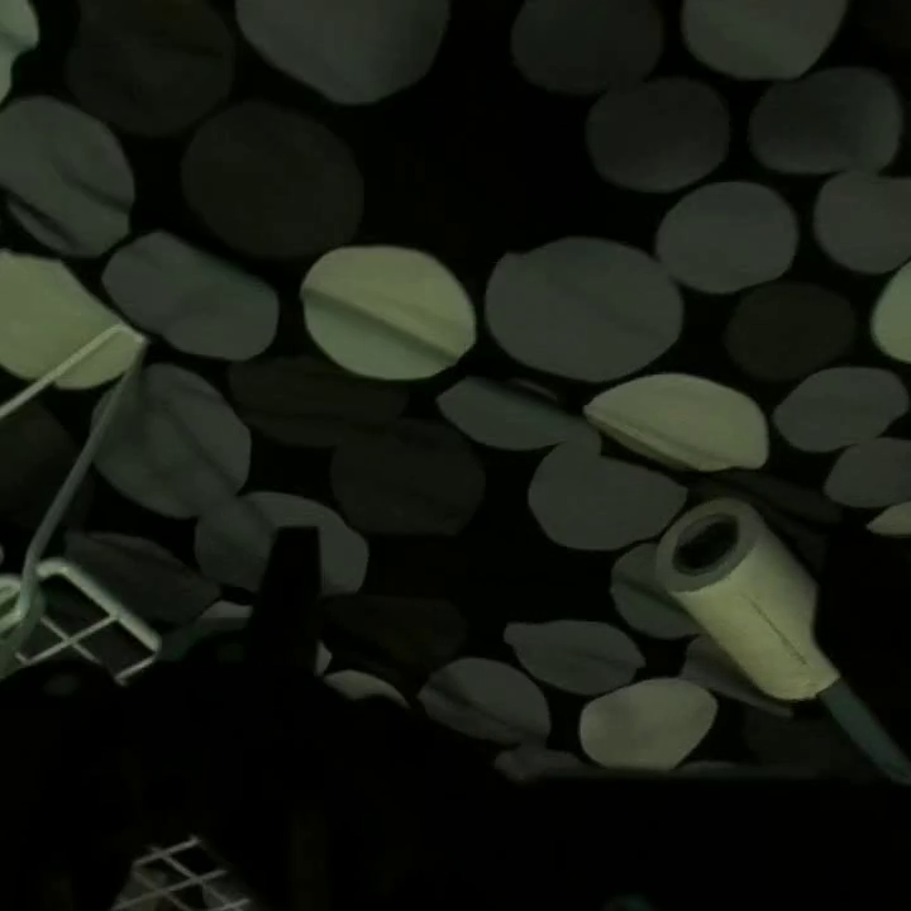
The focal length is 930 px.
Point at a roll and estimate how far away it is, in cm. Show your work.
Pixel: (730, 571)
Opposite edges: (680, 517), (835, 683)
Span in pixels = √((835 - 680)² + (683 - 517)²) = 227 px
True span ≈ 12.2 cm
Depth = focal length × true span / span in pixels = 930 × 12.2 / 227 = 50.0 cm
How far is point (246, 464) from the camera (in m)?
0.51
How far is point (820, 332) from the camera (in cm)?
41.1
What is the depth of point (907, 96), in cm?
34.9
